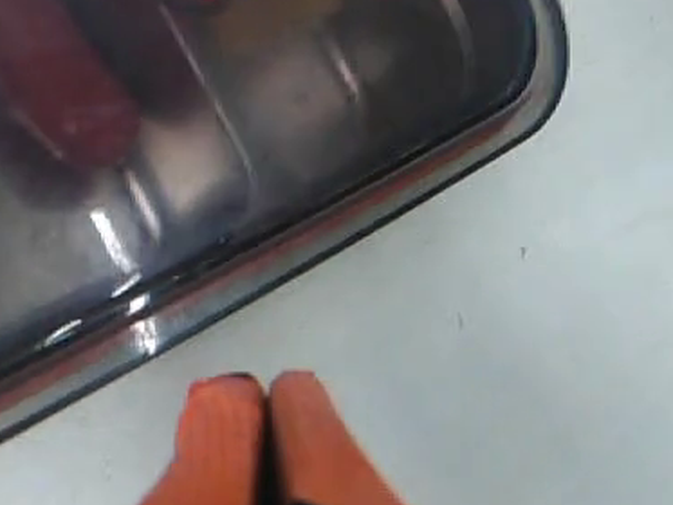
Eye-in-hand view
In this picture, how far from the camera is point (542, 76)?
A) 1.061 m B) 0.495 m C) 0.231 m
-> C)
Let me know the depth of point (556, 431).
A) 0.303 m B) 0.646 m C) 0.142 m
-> A)
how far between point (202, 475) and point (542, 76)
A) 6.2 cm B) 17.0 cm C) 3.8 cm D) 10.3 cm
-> B)
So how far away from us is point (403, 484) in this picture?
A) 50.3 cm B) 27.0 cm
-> B)
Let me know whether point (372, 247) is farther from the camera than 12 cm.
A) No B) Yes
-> B)
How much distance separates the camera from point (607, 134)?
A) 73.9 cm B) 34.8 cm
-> B)
